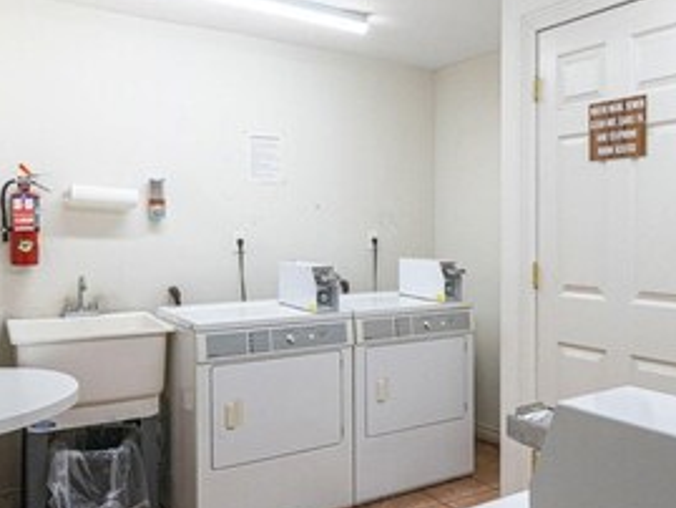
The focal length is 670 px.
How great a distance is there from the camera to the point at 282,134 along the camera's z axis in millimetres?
4361

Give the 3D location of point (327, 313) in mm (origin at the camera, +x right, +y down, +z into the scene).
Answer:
(-19, 285, 3434)

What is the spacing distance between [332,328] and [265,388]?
16.4 inches

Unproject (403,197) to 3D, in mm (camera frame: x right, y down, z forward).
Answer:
(497, -414, 4800)

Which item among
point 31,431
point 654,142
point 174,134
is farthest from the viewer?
point 174,134

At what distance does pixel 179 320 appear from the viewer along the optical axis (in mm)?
3365

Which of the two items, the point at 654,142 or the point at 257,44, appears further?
the point at 257,44

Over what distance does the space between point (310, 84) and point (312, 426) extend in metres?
2.21

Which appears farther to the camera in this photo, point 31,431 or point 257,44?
point 257,44

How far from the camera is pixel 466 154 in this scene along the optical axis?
4556 millimetres

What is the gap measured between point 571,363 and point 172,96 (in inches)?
105

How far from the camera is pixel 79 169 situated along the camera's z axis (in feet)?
12.6

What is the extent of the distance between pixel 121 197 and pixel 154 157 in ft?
1.09

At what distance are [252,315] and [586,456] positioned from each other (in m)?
2.67

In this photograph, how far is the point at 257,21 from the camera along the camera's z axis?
3.88 metres

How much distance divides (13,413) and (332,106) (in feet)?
9.13

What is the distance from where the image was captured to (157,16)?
3.92 metres

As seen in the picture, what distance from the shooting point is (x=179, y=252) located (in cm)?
409

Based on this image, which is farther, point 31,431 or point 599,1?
point 31,431

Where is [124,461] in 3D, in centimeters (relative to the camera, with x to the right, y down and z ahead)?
(-90, 91, 332)

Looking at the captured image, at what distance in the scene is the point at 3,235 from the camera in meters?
3.69

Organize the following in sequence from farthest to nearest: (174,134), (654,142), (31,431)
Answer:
(174,134) → (31,431) → (654,142)

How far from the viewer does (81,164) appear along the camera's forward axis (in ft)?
12.6
